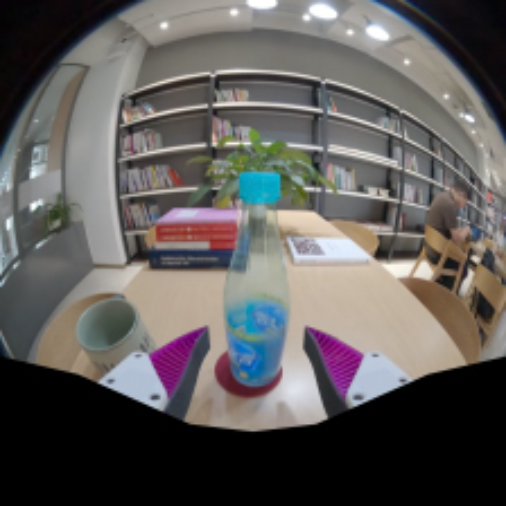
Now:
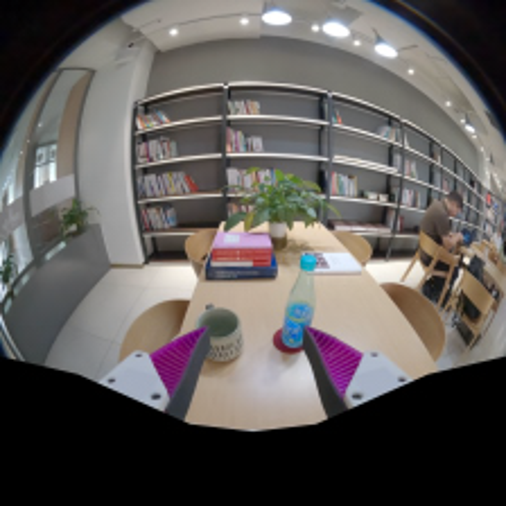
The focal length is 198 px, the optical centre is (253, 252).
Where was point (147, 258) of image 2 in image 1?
[130, 258]
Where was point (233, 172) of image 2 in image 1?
[219, 163]
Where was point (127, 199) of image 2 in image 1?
[110, 195]
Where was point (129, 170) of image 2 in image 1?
[113, 164]
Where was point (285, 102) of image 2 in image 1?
[276, 92]
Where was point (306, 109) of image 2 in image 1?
[298, 98]
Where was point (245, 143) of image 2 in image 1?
[232, 132]
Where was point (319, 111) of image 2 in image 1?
[313, 100]
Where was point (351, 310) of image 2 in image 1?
[361, 315]
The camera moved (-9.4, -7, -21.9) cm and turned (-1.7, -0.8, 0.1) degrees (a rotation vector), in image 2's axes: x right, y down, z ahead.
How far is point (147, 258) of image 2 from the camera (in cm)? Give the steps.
In image 1: (130, 258)
Lens distortion: too large to triangulate
Depth ≈ 231.3 cm
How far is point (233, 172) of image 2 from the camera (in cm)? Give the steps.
In image 1: (219, 163)
Lens distortion: too large to triangulate
Depth ≈ 197.1 cm
